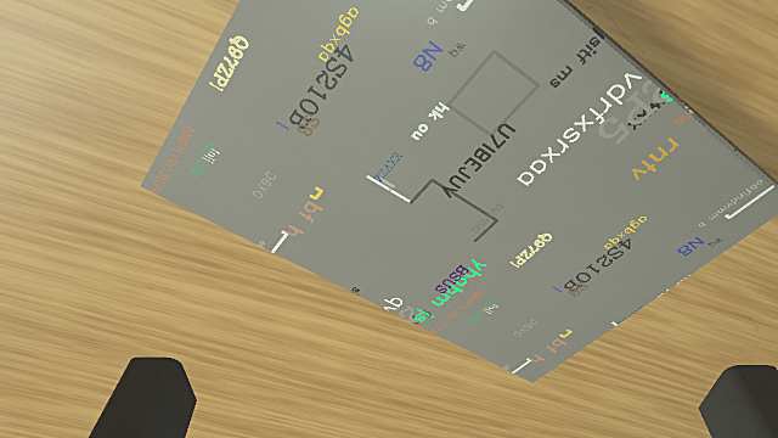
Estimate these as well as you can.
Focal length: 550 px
What is the Euclidean distance from the gripper fingertips to the book at pixel (461, 166) (cm)? Answer in JSON.
Answer:
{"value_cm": 11.9}
hey which is nearer the gripper tips, the point at (39, 37) or the point at (624, 405)? Answer in JSON.
Answer:
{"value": "point at (39, 37)"}
If the end effector travels 30 cm straight along where it's pointed, does it stop short of the point at (34, 256)? Answer in JSON.
Answer:
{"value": false}
Sideways, where's the point at (34, 256) compared to the fingertips (cm)? Answer in JSON. Positive means left.
Answer:
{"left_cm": 17.8}
